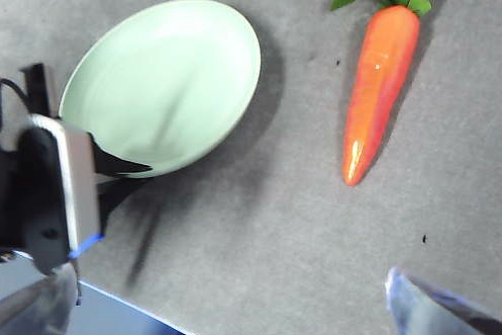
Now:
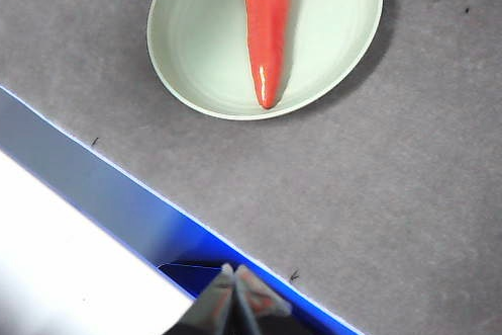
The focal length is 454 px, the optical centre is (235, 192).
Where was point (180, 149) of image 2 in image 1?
[109, 240]
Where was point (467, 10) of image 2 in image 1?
[338, 62]
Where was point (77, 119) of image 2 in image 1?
hidden
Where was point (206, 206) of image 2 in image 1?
[140, 291]
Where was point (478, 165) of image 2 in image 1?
[373, 201]
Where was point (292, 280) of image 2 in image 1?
out of view
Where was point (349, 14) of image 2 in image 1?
[237, 87]
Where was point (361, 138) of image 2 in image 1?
[267, 197]
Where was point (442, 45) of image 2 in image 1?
[322, 98]
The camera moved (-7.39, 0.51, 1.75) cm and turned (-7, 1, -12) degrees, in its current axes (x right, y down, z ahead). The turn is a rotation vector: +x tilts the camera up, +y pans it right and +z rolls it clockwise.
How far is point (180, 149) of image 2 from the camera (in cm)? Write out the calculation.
In image 1: (109, 240)
Lens distortion: small
Corrected for the turn = (109, 240) rotated by (7, -1, 12) degrees = (99, 157)
Shift in x = 99 − 180 = -81 px
Pixels from centre = 99 − 235 = -136 px
Depth = (focal length × move right − pixels from centre × move ahead) / shift = (454 × (-7.39) − (-136) × 1.75) / (-81) = (-3355.06 − (-238)) / (-81) = -3117.06 / (-81) = 38.5 cm
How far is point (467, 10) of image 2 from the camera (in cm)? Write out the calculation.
In image 1: (338, 62)
Lens distortion: small
Corrected for the turn = (338, 62) rotated by (7, -1, 12) degrees = (365, 25)
Shift in x = 365 − 467 = -102 px
Pixels from centre = 365 − 235 = 130 px
Depth = (focal length × move right − pixels from centre × move ahead) / shift = (454 × (-7.39) − 130 × 1.75) / (-102) = (-3355.06 − 227.5) / (-102) = -3582.56 / (-102) = 35.1 cm
